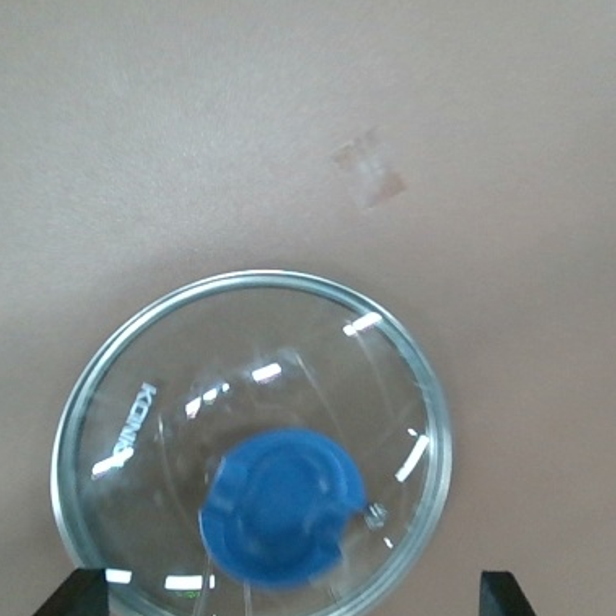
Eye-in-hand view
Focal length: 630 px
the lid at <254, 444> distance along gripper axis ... 7 cm.
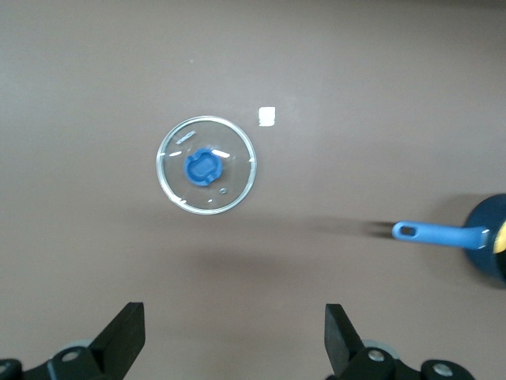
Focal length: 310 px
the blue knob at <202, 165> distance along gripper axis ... 34 cm.
